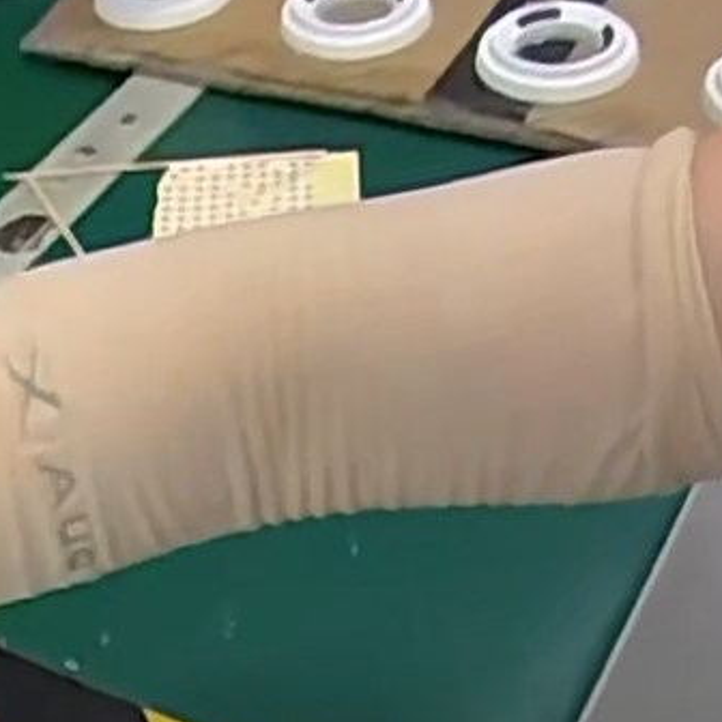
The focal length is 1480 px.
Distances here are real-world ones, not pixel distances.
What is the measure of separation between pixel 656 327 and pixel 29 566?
0.464ft

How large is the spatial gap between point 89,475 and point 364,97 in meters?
0.445

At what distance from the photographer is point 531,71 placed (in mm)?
701

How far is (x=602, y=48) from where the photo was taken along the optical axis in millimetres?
710

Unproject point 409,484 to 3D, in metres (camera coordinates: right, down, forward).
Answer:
(0.011, 0.028, 0.337)

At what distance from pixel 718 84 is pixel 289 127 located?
0.650 feet

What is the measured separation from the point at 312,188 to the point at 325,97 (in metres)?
0.064

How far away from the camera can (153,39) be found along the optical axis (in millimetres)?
782

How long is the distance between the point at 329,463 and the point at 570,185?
0.081 m

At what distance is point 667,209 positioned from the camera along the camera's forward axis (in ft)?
0.949

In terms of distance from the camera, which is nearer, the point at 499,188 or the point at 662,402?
the point at 662,402

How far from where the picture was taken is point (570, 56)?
0.713 meters

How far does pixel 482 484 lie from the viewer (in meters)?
0.332

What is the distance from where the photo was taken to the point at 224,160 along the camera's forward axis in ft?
2.284

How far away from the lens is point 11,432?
30.0 centimetres

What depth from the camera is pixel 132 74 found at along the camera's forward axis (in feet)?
2.538

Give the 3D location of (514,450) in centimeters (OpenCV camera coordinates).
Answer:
(3.3, 1.9, 31.8)

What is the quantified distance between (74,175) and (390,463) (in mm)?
417

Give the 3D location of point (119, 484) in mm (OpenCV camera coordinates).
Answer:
(-51, 26, 315)

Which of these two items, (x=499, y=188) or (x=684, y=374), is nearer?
(x=684, y=374)

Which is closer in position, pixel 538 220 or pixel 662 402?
pixel 662 402
